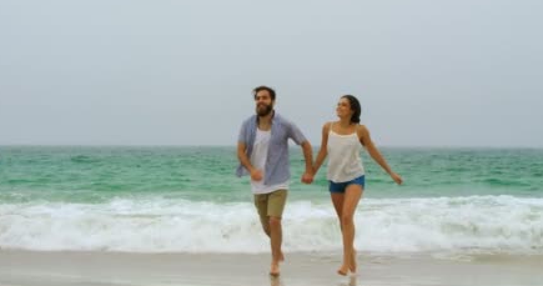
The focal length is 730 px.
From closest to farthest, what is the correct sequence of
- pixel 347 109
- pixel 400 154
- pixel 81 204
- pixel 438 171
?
pixel 347 109 → pixel 81 204 → pixel 438 171 → pixel 400 154

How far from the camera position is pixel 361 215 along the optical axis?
11.3 meters

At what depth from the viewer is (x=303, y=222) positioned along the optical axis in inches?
416

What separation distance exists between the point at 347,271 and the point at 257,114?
1.73 meters

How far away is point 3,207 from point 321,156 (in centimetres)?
869

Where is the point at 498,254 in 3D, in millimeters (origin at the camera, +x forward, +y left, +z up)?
(9245, -2895, -1416)

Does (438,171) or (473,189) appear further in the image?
(438,171)

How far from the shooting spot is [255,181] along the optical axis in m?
6.76

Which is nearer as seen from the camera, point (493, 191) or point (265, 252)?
point (265, 252)

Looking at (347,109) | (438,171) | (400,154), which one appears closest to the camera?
(347,109)

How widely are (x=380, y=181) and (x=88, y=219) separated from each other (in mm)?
11722

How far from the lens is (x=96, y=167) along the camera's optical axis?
27.6 m

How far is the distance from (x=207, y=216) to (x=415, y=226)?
3.19 meters

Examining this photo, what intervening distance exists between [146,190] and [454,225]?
9.28 m

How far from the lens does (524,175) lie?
25.2 metres

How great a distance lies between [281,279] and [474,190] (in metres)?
13.6

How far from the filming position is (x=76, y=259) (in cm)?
865

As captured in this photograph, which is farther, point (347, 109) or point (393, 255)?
point (393, 255)

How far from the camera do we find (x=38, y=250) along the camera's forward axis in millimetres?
9623

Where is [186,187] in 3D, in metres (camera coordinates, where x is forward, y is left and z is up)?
(18.83, 2.20, -1.16)

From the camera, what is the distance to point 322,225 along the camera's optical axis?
1057 cm

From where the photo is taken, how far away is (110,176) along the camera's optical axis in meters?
22.4

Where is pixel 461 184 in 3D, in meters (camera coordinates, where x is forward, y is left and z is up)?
(21.37, -5.57, -1.21)
